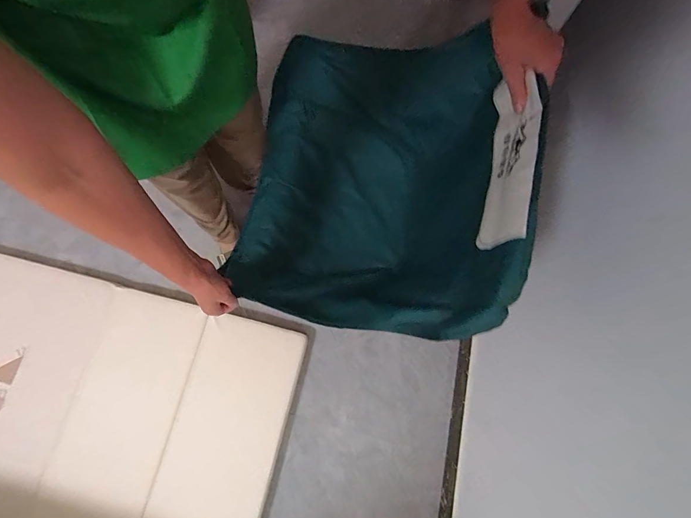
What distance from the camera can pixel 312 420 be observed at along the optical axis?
0.96 metres

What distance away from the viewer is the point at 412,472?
2.998 feet

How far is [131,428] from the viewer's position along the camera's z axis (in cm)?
87.9

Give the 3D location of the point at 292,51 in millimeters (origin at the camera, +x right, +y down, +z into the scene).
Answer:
(-116, -458, 732)

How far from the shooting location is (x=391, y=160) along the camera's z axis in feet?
2.50

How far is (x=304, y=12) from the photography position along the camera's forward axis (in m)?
1.30

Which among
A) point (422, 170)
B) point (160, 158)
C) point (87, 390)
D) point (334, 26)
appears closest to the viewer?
point (160, 158)

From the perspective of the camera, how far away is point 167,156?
0.56m

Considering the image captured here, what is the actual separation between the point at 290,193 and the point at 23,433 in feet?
3.07

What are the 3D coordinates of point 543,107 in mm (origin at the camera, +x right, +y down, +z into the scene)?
(247, -189, 422)

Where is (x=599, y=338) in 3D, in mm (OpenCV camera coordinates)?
(494, 155, 668)

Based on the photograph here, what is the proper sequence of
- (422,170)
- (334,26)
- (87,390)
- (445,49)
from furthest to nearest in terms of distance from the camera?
(334,26) > (87,390) > (422,170) > (445,49)

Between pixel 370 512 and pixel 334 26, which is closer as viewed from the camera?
pixel 370 512

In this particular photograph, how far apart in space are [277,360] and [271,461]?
0.25m

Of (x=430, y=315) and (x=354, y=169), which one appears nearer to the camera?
(x=430, y=315)

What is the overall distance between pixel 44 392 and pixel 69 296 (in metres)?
0.27

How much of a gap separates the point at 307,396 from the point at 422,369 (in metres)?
0.34

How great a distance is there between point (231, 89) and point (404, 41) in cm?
91.4

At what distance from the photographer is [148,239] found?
41.6 cm

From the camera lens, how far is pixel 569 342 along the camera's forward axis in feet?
2.38

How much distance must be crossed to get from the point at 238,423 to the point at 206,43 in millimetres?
849

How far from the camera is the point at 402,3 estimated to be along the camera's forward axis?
1225 millimetres

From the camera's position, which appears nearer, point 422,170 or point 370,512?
point 422,170
